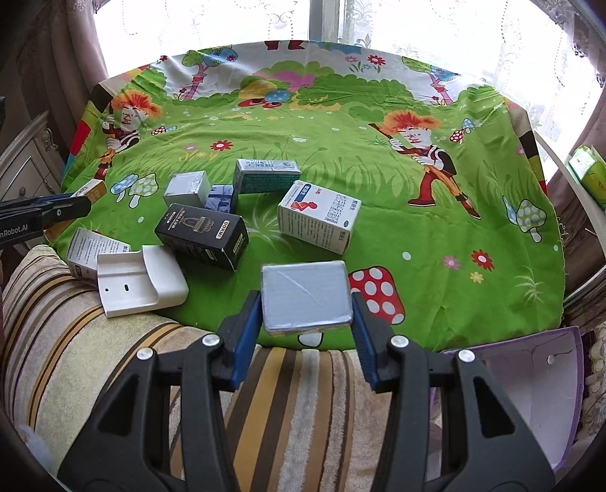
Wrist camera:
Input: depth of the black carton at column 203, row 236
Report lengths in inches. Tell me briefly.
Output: Roughly 7.3 inches from the viewpoint.
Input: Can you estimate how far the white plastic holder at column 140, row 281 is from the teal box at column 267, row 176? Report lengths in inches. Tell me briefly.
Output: Straight line: 6.6 inches.
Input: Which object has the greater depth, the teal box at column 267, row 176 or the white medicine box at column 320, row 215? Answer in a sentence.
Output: The teal box is the more distant one.
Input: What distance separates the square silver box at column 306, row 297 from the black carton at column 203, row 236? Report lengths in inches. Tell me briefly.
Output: Estimated: 4.7 inches.
